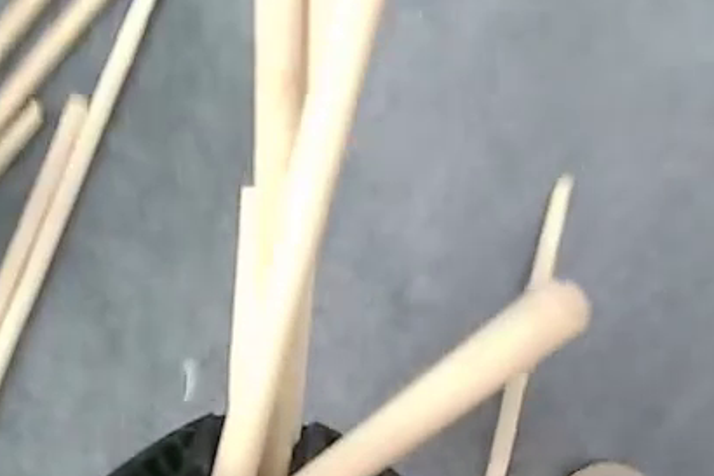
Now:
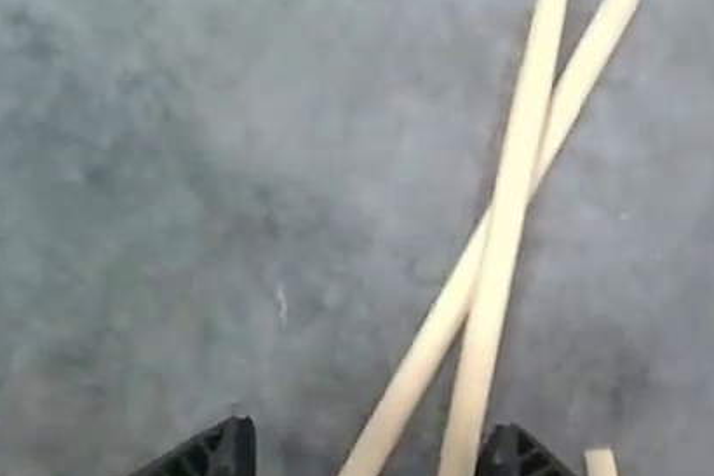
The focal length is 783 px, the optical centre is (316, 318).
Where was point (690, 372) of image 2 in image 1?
[604, 155]
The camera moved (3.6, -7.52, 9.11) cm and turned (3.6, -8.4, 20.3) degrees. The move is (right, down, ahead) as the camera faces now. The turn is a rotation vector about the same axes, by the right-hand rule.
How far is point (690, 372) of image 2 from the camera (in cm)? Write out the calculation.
Match in image 1: (604, 155)
Lens distortion: small
With the camera's turn undone = (604, 155) rotated by (-3.6, 8.4, -20.3) degrees = (663, 82)
Disparity in y = 82 - 372 = -290 px
Pixels from centre = 82 - 318 = -236 px
Depth = (focal length * move down - pixels from centre * move ahead) / disparity = (783 * (-7.52) - (-236) * 9.11) / (-290) = (-5888.16 - (-2149.96)) / (-290) = -3738.2 / (-290) = 12.9 cm
